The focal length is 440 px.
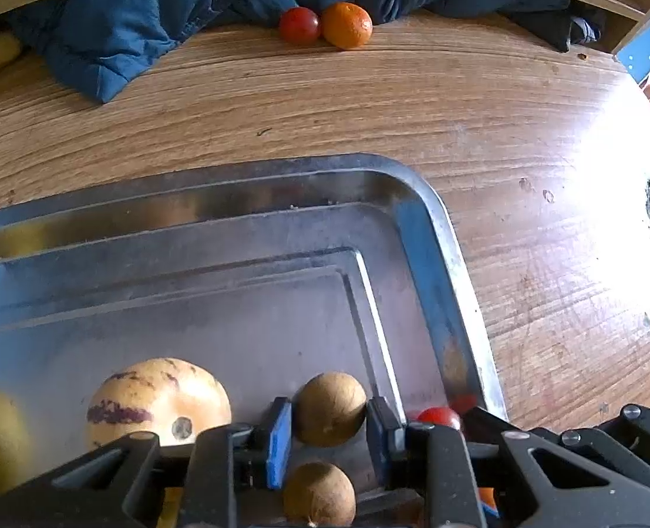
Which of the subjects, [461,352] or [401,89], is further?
[401,89]

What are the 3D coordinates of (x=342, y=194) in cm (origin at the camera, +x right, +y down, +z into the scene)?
(0.8, -3.3, 20.6)

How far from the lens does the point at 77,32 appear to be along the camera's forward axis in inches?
7.38

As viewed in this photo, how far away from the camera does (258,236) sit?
0.637 feet

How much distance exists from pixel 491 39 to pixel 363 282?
24.2cm

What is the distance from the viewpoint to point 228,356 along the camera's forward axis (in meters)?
0.173

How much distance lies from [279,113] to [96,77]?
0.106 metres

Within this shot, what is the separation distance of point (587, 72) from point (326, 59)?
0.249 m

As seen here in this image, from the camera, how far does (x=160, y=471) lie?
0.270 feet

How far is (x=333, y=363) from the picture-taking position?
7.11 inches

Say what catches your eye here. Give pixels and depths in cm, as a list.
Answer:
- lone cherry tomato [299, 24]: 23.4 cm
- crumpled blue cloth [121, 36]: 19.7 cm
- metal tray [186, 188]: 18.1 cm
- small round brown fruit [329, 408]: 13.9 cm
- small orange [347, 24]: 23.5 cm

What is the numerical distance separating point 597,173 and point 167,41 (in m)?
0.296

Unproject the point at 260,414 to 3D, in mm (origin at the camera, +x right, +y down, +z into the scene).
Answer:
(-26, 60, 167)

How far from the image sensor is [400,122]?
0.239 metres

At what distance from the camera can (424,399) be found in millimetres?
182

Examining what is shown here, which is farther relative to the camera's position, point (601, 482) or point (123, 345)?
point (123, 345)

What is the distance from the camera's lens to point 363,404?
0.142 meters

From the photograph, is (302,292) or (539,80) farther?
(539,80)
